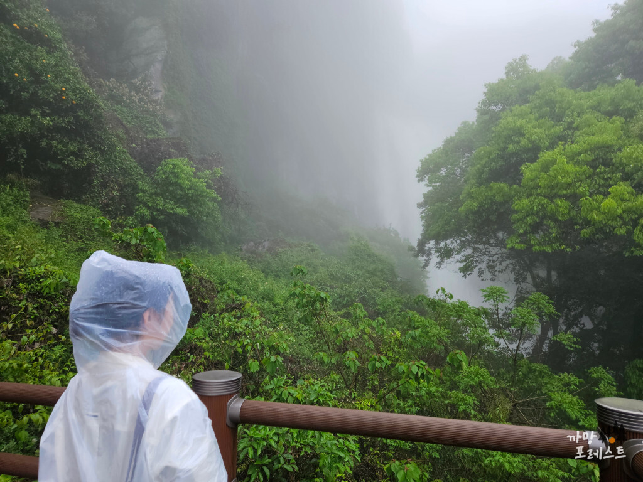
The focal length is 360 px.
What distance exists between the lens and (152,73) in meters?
13.3

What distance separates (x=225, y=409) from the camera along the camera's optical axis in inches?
35.9

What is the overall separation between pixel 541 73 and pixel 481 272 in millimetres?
6037

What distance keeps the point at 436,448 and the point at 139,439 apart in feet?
11.7

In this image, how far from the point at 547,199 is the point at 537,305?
272cm

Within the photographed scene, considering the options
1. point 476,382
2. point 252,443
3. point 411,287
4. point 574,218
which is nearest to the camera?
point 252,443

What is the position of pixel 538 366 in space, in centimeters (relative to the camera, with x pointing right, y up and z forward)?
(318, -184, 528)

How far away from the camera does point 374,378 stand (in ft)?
10.3

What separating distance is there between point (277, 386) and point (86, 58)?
521 inches

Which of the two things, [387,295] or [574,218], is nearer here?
[574,218]

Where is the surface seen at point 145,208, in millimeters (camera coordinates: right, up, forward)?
(-3929, 724, 8078)

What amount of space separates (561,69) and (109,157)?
12.8 m

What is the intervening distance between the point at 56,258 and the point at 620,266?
10865 mm

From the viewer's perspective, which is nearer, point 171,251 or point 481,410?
point 481,410

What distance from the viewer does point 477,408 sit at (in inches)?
187

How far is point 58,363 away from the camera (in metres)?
2.75

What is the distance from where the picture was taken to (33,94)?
6.90m

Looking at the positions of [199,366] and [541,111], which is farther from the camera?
[541,111]

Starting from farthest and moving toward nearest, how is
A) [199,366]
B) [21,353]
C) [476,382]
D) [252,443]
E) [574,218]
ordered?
[574,218], [476,382], [199,366], [21,353], [252,443]

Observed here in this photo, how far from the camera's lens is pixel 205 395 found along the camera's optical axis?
2.99 feet

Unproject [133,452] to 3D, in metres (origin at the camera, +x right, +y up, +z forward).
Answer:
(-0.36, -0.41, 0.70)

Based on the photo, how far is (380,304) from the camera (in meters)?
9.06

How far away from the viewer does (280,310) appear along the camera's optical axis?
6676 mm
